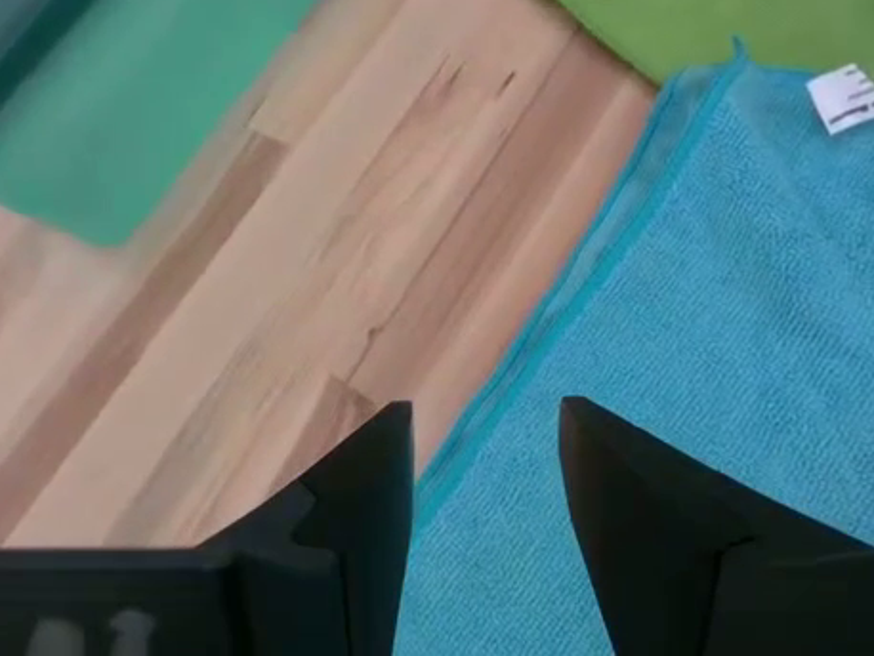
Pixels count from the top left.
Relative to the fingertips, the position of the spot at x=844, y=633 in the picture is lower.
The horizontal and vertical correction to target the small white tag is 14.2 centimeters right and 5.5 centimeters up.
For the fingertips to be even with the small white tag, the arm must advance 13.7 centimeters.
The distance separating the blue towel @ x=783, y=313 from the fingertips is 15.0 centimeters.
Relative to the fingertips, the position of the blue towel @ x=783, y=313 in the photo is higher.
